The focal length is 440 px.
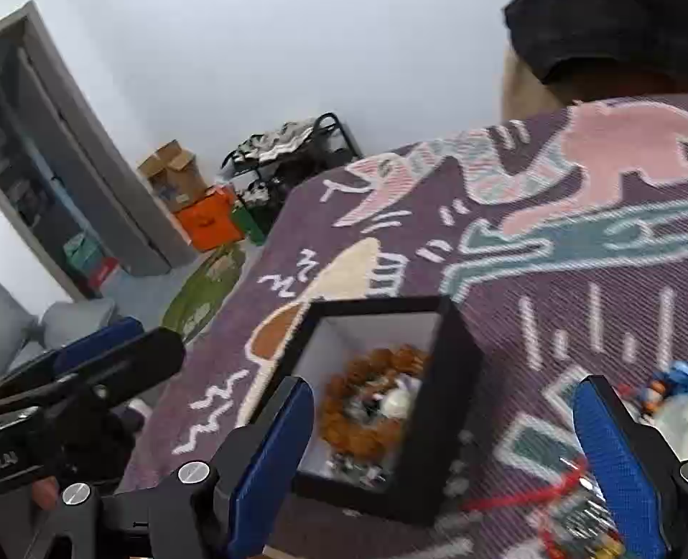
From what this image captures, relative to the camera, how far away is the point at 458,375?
23.7cm

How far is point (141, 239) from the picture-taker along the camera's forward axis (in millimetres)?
2786

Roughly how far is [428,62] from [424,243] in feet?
4.795

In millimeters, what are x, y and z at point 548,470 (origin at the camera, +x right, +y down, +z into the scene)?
(99, 99, 192)

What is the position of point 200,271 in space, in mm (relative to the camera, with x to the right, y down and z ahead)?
(-888, -42, 2629)

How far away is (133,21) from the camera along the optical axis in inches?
74.00

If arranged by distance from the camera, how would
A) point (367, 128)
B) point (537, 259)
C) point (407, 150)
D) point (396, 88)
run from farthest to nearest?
1. point (367, 128)
2. point (396, 88)
3. point (407, 150)
4. point (537, 259)

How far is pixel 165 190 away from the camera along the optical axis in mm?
2522

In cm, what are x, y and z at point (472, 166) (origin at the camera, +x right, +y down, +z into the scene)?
(13.0, -11.7, 43.0)

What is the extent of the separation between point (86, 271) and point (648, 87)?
3.748m

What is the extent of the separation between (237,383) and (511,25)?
1.871ft

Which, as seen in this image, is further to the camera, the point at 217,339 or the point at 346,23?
the point at 346,23

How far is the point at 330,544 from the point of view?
0.741 ft

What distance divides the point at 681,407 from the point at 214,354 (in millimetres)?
385

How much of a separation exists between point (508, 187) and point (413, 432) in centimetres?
27.6

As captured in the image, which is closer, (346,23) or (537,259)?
(537,259)

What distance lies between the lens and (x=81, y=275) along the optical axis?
10.338 ft

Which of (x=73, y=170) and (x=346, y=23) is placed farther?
(x=73, y=170)

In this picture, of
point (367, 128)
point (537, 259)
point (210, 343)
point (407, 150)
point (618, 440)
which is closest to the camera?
point (618, 440)

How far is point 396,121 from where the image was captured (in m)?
1.827

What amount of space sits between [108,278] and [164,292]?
43.23 inches

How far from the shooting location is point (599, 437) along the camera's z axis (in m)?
0.087

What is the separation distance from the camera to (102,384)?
5.33 inches
